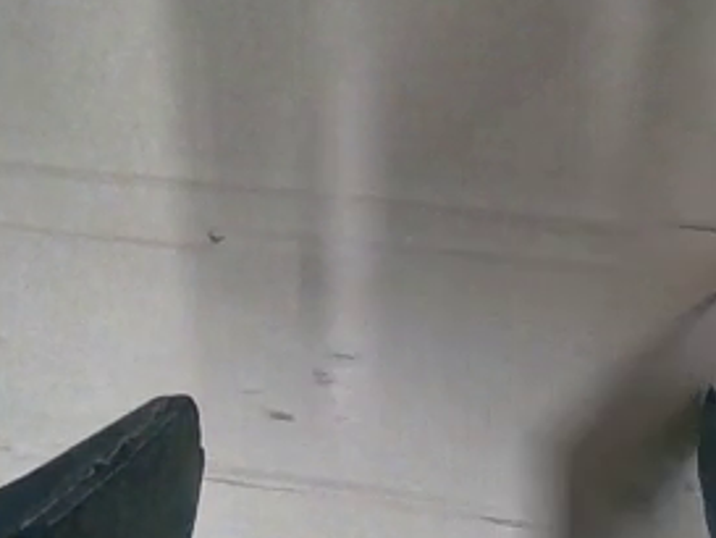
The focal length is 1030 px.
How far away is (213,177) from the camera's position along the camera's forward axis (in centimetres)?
16.3

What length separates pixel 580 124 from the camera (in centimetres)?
14.4

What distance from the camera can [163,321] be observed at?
18.0cm

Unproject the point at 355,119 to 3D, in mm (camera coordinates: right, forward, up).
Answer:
(0, 153, 22)

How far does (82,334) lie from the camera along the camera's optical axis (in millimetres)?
185

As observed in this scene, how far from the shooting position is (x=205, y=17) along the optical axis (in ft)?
0.496

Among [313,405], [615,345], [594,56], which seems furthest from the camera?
[313,405]

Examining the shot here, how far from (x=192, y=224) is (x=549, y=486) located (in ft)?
0.245

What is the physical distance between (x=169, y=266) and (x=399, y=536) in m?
0.065

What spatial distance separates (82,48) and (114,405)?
67mm

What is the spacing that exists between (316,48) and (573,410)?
0.071 m

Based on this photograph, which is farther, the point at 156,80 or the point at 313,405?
the point at 313,405

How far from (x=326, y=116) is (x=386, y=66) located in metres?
0.012

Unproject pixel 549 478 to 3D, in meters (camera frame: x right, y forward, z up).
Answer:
(0.033, 0.175, -0.036)

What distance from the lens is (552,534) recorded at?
0.593 feet

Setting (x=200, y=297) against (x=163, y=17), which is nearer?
(x=163, y=17)

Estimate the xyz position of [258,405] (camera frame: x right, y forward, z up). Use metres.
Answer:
(-0.017, 0.183, -0.024)

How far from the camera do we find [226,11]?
150 mm

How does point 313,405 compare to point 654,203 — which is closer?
point 654,203

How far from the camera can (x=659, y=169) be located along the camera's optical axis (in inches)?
5.66

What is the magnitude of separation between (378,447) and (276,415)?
0.062ft

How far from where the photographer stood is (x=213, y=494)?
196 mm

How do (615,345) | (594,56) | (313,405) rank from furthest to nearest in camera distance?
1. (313,405)
2. (615,345)
3. (594,56)
